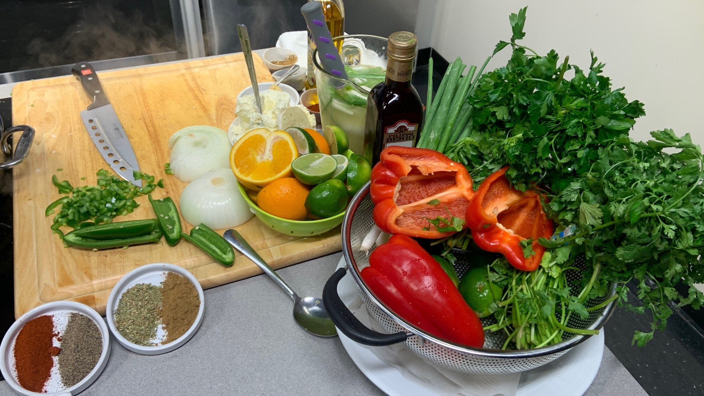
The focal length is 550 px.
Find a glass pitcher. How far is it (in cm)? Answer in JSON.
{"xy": [352, 88], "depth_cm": 69.7}
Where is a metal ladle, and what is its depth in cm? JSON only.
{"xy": [302, 305], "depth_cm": 62.1}
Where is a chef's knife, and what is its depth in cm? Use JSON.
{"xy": [106, 125], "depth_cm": 81.5}
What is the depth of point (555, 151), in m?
0.56
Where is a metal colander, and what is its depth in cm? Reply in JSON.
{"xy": [427, 340], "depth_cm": 48.7}
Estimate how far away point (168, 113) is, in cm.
86.6
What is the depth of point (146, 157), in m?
0.79
